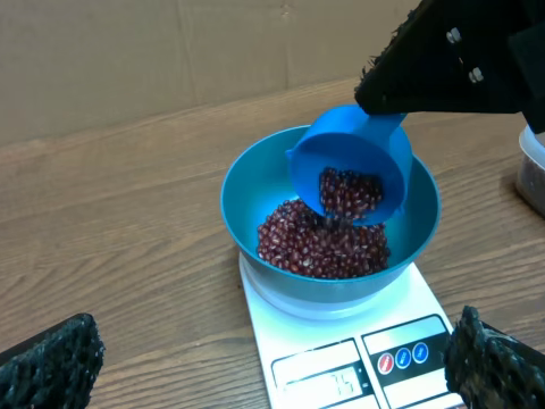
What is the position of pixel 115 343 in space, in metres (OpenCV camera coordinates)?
(-0.136, 0.121, 0.321)

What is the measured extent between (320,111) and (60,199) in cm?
36.7

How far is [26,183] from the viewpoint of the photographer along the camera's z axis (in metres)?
0.479

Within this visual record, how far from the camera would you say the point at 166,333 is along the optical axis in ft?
1.063

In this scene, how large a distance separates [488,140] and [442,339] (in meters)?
0.312

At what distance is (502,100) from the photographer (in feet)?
0.528

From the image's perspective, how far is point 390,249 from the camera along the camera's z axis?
30.8 centimetres

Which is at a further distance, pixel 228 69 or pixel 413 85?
pixel 228 69

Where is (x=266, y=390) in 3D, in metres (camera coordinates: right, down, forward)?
(-0.005, 0.145, 0.286)

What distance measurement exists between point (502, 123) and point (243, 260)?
0.419 m

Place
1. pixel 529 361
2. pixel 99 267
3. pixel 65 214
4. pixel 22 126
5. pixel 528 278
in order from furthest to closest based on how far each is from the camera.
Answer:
1. pixel 22 126
2. pixel 65 214
3. pixel 99 267
4. pixel 528 278
5. pixel 529 361

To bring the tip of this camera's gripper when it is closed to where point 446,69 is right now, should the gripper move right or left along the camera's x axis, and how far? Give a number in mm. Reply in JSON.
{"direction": "right", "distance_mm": 81}

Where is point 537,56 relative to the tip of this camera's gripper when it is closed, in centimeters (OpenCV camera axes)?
(9.1, -8.6, 3.0)

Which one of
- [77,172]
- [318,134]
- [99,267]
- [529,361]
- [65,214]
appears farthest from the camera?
[77,172]

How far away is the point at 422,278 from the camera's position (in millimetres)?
318

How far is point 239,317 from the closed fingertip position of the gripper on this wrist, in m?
0.246

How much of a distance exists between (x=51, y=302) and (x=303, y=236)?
0.249 metres

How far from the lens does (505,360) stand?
0.245 ft

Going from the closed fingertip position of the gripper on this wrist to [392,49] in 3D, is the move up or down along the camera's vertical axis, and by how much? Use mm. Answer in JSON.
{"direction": "up", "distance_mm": 110}

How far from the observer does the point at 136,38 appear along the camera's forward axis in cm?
50.1

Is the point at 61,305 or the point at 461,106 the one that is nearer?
the point at 461,106

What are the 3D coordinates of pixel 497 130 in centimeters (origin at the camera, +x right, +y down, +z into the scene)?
(30.7, -10.1, 49.2)

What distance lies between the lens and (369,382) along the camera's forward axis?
269 millimetres

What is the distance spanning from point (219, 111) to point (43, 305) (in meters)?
0.348

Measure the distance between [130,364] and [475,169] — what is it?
1.401 ft

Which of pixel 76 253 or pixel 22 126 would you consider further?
pixel 22 126

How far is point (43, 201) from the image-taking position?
45.3 centimetres
